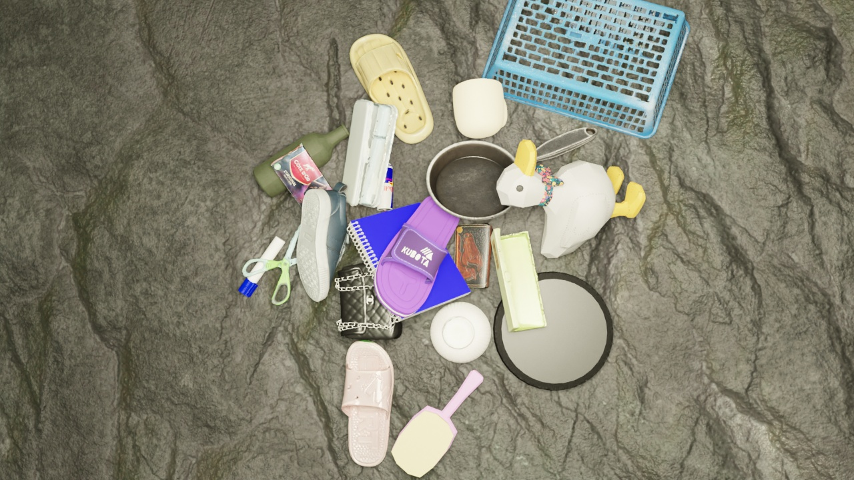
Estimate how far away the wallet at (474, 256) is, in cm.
119.3
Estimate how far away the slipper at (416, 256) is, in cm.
111.4
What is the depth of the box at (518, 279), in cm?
113.0
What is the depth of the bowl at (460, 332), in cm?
116.4
